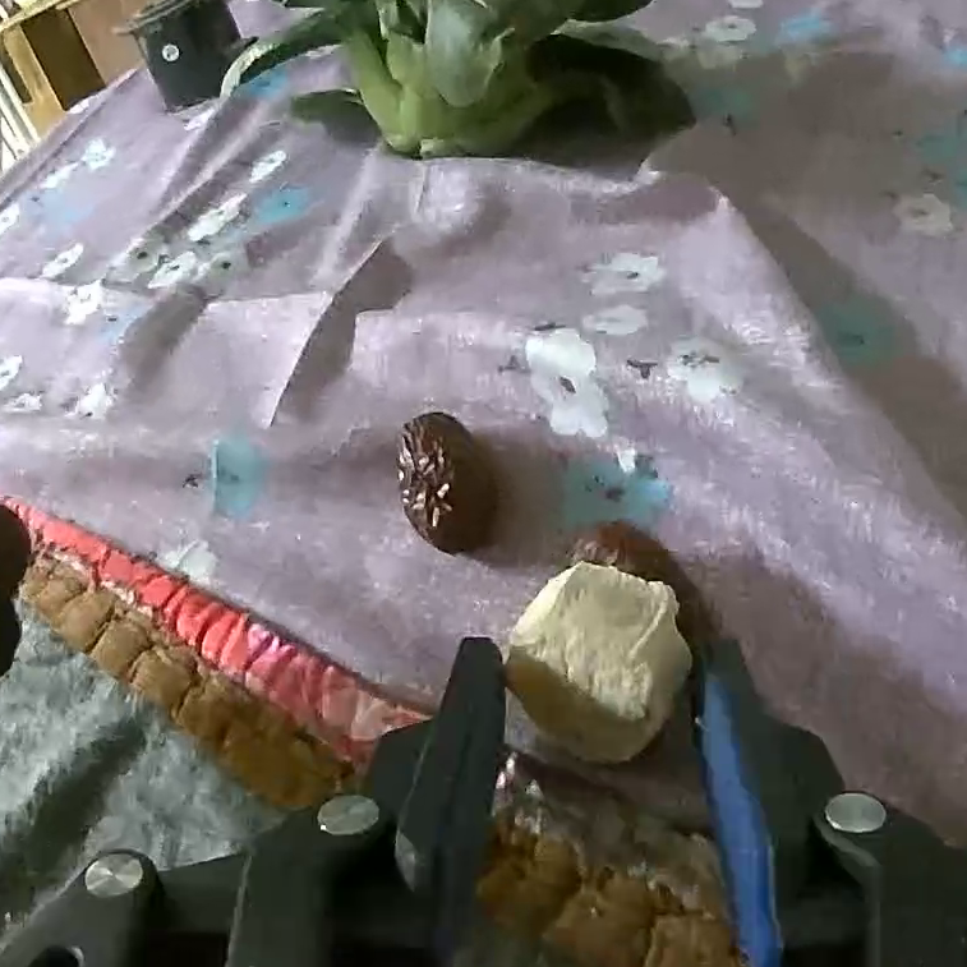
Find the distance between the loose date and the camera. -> 15.3 centimetres
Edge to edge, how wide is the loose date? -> 2.1 centimetres
